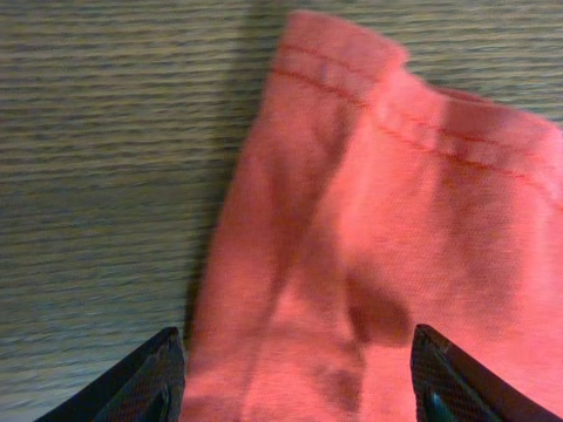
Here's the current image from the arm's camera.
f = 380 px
How far does the spot at pixel (300,245) sit from the spot at pixel (368,79) in cm?
Answer:
Around 4.8 cm, point to point.
How far do you reckon the spot at pixel (556,335) is from the spot at pixel (127,277) in cm?
Answer:
I'd say 12.5 cm.
In this picture, how far from the camera is the spot at pixel (556,335) in cm?
Answer:
Roughly 10.8 cm from the viewpoint.
